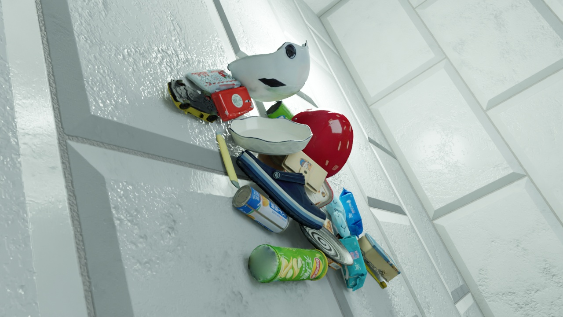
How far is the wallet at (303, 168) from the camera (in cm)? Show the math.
Opposite edges: (286, 156), (321, 186)
Actual size parallel to the image plane ≈ 11.6 cm
Apparent size = √((321 - 286)² + (186 - 156)²) = 46 px
Focal length ≈ 400 px
Distance = focal length · actual size / apparent size = 400 · 11.6 / 46 = 100.9 cm
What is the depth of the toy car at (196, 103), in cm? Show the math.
Opposite edges: (167, 86), (218, 117)
Actual size parallel to the image plane ≈ 13.1 cm
Apparent size = √((218 - 167)² + (117 - 86)²) = 60 px
Distance = focal length · actual size / apparent size = 400 · 13.1 / 60 = 87.3 cm
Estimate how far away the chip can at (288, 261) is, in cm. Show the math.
Opposite edges: (247, 263), (328, 263)
Actual size parallel to the image plane ≈ 16.7 cm
Apparent size = 328 - 247 = 81 px
Distance = focal length · actual size / apparent size = 400 · 16.7 / 81 = 82.5 cm
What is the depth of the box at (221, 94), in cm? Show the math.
Opposite edges: (187, 73), (253, 108)
Actual size parallel to the image plane ≈ 19.4 cm
Apparent size = √((253 - 187)² + (108 - 73)²) = 75 px
Distance = focal length · actual size / apparent size = 400 · 19.4 / 75 = 103.5 cm
